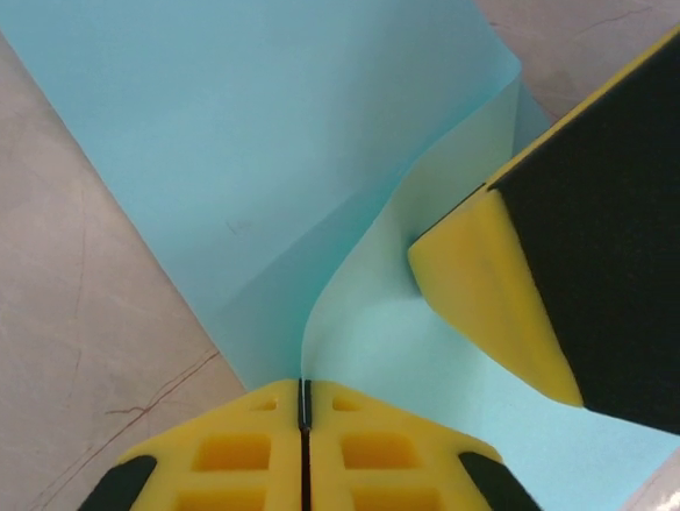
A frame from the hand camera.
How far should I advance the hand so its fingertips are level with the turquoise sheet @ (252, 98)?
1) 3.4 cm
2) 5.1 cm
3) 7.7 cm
1
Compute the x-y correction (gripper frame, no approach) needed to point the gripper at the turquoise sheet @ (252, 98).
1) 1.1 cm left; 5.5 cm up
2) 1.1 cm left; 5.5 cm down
1
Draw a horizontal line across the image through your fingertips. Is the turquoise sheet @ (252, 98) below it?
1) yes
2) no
2
